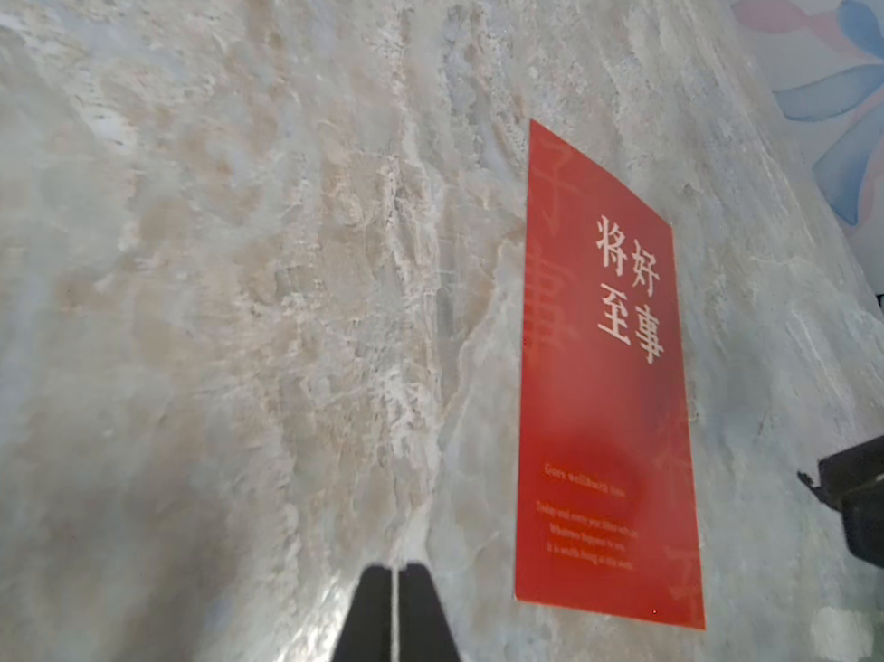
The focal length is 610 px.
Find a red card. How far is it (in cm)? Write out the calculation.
Location: (605, 464)
Edge pixels: (609, 174), (609, 613)
Size in the image = 613 - 174 = 439 px
Actual size ≈ 14.4 cm
Distance = focal length * actual size / size in the image = 610 * 14.4 / 439 = 20.0 cm
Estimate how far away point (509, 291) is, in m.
0.19
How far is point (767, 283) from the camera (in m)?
0.32
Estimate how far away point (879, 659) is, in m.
0.28
